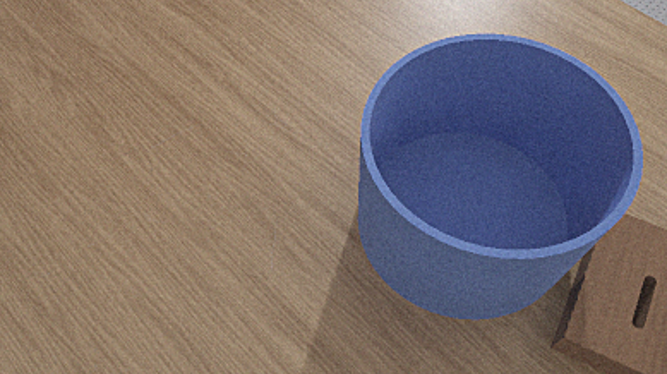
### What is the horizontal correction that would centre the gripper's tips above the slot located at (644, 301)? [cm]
17.8

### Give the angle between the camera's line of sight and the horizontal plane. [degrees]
58

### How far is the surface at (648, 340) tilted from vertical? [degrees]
90

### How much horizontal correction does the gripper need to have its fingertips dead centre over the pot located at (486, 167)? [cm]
16.3

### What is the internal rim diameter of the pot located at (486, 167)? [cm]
12.4

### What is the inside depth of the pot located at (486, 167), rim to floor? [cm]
8.0

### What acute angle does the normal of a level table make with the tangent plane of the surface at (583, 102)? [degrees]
0

